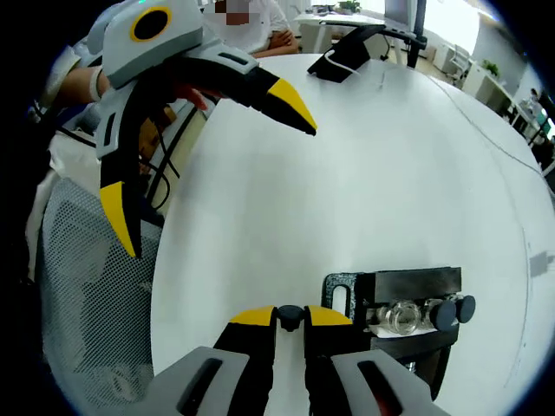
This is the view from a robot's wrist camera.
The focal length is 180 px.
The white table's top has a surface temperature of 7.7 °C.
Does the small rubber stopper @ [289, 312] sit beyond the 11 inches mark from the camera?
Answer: no
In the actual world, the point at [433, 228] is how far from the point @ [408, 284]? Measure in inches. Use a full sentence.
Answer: The real-world distance between the point at [433, 228] and the point @ [408, 284] is approximately 3.7 inches.
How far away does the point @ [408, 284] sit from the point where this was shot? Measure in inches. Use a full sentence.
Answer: In this image, the depth of the point @ [408, 284] is roughly 3.7 inches.
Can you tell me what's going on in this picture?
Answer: A gripper with yellow-tipped jaws holds a small dark round object over a white table, with a black holder to the right and a second gripper at the upper left.
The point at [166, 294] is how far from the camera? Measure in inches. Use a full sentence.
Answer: The point at [166, 294] has a depth from the camera of 6.0 inches.
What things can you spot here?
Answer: Two grippers with yellow tips, a white table, a black holder with a clear round piece and dark round pieces, a grey mesh surface, a person, and office furniture with plants in the background.
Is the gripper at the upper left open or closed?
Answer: It is open, with its two jaws spread apart.
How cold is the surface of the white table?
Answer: The white table's surface is at 7.7 °C.
